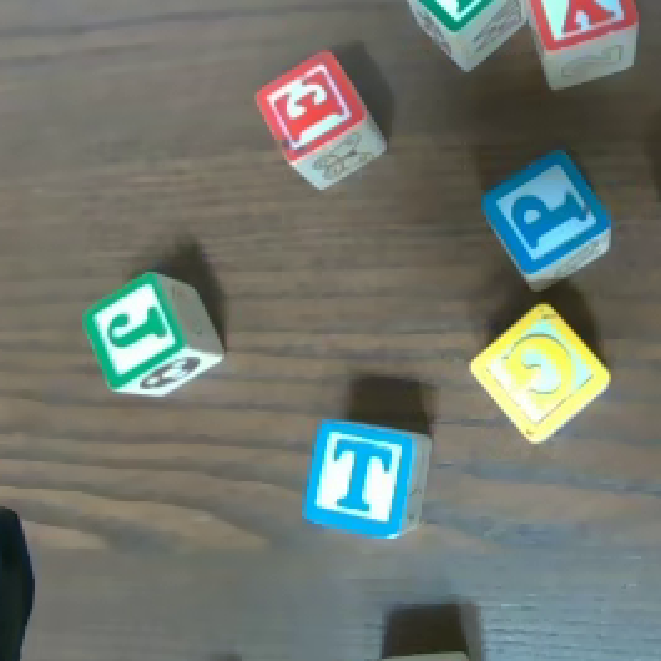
Query: how wide would u say the yellow cube is
Result: 2.9 centimeters
Query: What distance separates the yellow cube from the camera?
Result: 23.3 centimeters
